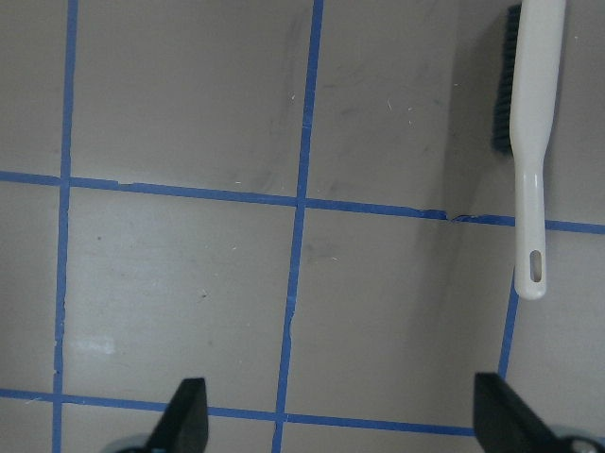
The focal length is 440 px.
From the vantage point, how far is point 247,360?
47.7 centimetres

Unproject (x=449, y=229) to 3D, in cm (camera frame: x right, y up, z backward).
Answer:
(15.3, -0.2, -46.1)

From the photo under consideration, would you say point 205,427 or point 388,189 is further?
point 388,189

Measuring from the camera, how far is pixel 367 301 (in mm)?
470

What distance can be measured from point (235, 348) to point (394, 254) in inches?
7.83

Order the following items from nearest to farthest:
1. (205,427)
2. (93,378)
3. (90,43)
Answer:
(205,427) → (90,43) → (93,378)

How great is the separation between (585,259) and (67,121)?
21.97 inches

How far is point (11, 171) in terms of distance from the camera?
0.449 meters

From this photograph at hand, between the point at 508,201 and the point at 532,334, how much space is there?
0.491 ft

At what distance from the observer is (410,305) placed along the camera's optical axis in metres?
0.471

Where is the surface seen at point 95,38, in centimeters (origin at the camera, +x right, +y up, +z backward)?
(-20.5, 18.8, -43.2)

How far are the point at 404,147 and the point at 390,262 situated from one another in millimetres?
121

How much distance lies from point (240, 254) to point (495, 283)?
0.274 m

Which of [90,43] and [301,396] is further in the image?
[301,396]

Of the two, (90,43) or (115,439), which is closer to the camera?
(90,43)

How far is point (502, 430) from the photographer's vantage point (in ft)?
0.409

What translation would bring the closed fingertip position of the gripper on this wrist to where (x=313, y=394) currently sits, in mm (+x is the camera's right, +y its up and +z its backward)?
(-2, -126, -323)

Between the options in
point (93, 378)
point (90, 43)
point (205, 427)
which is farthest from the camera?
point (93, 378)

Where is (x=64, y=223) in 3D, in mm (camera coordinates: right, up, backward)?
(-249, 5, -456)

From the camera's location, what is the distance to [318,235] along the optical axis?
0.460 m

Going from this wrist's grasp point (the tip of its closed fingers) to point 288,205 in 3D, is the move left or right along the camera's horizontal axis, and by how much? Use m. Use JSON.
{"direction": "left", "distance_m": 0.028}

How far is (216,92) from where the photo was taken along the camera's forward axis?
441 mm

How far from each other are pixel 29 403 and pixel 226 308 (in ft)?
0.804

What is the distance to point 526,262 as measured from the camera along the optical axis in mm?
376

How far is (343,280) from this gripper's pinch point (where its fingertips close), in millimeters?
308

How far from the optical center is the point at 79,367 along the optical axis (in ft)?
1.563

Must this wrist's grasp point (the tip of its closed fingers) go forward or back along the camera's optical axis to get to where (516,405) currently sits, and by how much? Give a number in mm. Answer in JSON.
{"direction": "back", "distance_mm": 38}
